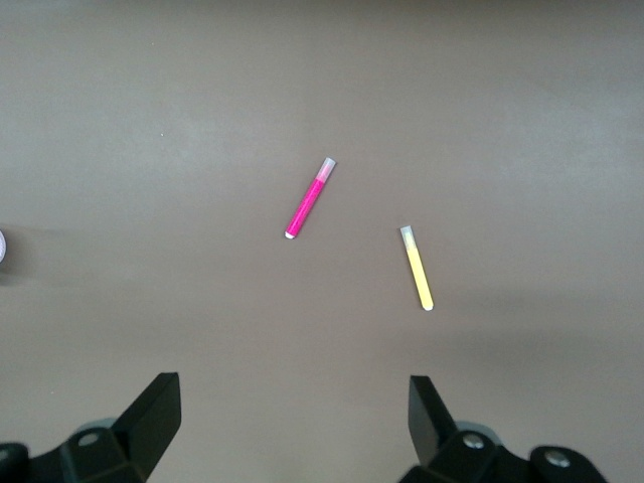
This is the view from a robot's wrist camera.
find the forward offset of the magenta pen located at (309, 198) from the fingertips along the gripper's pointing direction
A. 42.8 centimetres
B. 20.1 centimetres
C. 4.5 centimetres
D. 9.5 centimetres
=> A
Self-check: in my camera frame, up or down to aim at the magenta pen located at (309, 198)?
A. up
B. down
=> A
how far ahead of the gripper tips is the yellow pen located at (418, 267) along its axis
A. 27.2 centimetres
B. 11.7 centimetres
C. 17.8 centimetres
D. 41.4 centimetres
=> D
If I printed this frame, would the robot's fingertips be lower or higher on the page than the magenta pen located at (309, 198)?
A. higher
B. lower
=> B
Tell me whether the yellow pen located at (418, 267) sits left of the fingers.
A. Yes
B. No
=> B
